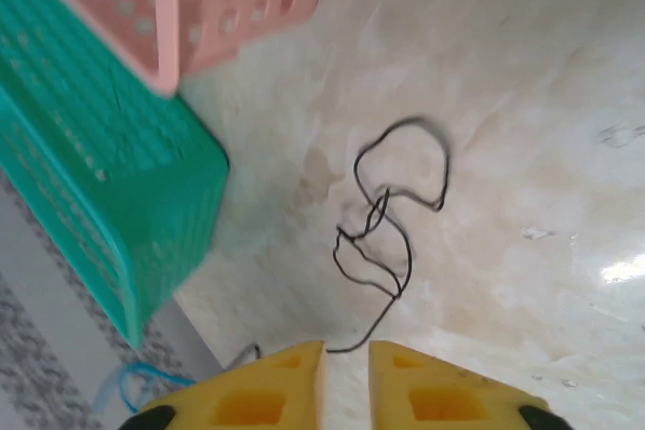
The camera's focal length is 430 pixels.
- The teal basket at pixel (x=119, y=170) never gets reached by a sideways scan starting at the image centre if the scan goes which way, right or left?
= right
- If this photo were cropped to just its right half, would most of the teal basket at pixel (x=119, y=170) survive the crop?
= no
